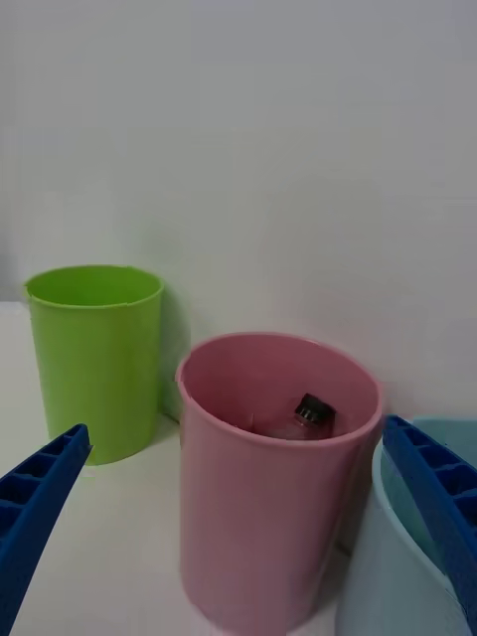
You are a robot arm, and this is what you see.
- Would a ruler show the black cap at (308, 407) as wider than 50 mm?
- Nope.
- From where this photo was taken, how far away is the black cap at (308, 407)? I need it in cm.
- 38.6 cm.
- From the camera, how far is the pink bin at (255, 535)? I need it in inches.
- 11.3 in.
